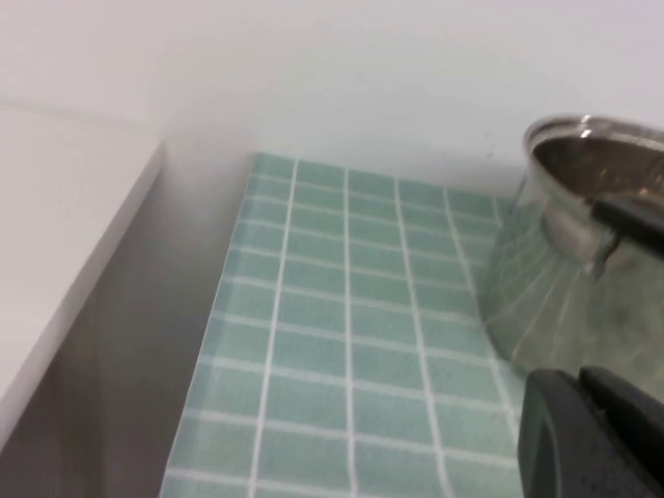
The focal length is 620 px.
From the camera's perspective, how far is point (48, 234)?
44.9 cm

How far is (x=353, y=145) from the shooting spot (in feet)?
2.00

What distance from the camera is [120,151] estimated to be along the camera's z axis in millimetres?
572

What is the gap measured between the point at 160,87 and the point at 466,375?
38.5 centimetres

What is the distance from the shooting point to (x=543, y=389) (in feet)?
0.34

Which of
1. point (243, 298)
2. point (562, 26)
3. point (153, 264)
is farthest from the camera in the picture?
point (153, 264)

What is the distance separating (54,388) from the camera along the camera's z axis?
63.5 centimetres

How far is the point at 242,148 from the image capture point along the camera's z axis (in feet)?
2.02

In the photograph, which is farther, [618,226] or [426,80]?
[426,80]

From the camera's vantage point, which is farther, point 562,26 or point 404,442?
point 562,26

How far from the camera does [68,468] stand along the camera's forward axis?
0.71 meters

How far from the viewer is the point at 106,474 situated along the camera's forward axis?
0.91 m

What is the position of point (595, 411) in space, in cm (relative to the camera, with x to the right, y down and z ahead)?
(3.9, 2.3, 9.3)

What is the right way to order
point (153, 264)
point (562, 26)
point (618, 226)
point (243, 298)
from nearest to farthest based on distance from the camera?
point (618, 226), point (243, 298), point (562, 26), point (153, 264)

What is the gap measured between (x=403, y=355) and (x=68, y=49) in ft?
1.36

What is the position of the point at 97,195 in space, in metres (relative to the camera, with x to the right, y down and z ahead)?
(-0.185, -0.049, 0.504)

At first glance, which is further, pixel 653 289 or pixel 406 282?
pixel 406 282

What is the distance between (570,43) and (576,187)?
0.465ft

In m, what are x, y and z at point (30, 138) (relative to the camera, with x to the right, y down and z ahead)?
(-0.263, -0.105, 0.558)

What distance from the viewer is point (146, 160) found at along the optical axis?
0.57 metres

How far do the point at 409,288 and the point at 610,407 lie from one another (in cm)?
37.5

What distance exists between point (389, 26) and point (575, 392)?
0.50m

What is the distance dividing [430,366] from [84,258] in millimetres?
245
